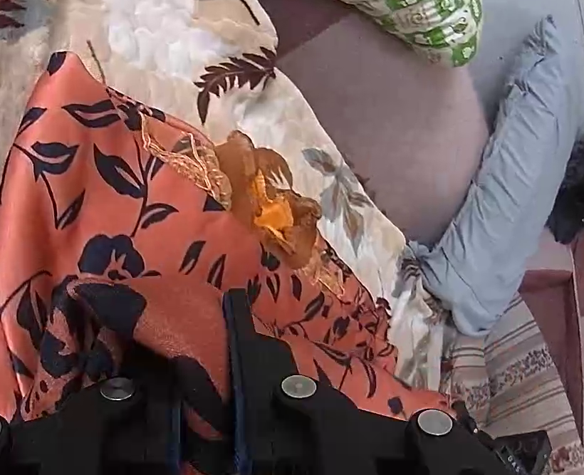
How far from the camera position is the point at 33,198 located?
0.165 m

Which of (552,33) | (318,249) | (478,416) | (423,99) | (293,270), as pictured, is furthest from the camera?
(478,416)

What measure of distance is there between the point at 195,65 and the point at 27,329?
0.256m

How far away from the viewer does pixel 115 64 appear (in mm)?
255

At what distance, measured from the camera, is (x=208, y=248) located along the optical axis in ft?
0.842

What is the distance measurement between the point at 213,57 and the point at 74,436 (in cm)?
34.3

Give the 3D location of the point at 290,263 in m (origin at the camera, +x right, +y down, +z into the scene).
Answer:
(-0.001, 0.022, 0.370)

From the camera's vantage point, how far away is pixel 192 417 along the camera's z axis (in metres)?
0.084

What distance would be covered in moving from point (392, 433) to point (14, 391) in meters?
0.148

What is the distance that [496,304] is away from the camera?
84.7cm

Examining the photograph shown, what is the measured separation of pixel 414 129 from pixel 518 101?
27.9 cm

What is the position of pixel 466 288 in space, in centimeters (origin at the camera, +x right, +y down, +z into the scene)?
(29.7, 8.9, 70.9)

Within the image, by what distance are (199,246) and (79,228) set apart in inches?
3.05

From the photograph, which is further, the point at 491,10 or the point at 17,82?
the point at 491,10

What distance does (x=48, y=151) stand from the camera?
16.9 centimetres

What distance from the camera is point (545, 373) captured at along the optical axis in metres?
0.908

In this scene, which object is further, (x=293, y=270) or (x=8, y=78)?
(x=293, y=270)

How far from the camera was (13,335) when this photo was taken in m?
0.149

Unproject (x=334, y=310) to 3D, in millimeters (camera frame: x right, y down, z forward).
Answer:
(40, 67, 406)

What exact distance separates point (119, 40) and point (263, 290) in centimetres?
20.1

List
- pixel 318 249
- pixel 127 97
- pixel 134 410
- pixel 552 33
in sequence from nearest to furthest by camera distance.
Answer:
pixel 134 410 < pixel 127 97 < pixel 318 249 < pixel 552 33

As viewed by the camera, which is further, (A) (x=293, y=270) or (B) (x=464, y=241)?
(B) (x=464, y=241)

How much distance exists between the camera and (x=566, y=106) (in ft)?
2.329
